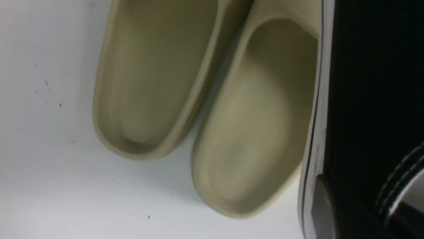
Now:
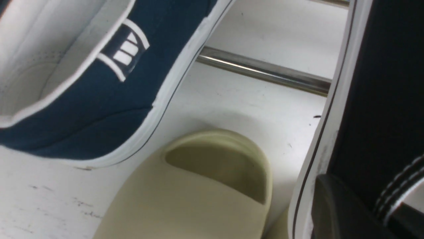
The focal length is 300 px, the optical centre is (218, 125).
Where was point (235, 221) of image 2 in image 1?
out of view
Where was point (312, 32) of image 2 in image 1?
out of view
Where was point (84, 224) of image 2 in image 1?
out of view
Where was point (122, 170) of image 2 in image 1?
out of view
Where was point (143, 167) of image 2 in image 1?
out of view
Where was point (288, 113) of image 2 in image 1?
out of view
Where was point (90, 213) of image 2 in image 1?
out of view
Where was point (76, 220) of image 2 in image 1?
out of view
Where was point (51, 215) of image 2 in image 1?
out of view
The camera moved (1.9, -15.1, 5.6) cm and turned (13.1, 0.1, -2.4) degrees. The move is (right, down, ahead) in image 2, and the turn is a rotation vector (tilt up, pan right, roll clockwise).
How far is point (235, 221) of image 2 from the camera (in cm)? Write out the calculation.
Same point in image 1: out of view, so can't triangulate
Estimated depth ≈ 18.5 cm
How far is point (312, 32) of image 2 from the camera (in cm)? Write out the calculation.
Same point in image 1: out of view, so can't triangulate
Estimated depth ≈ 25.6 cm
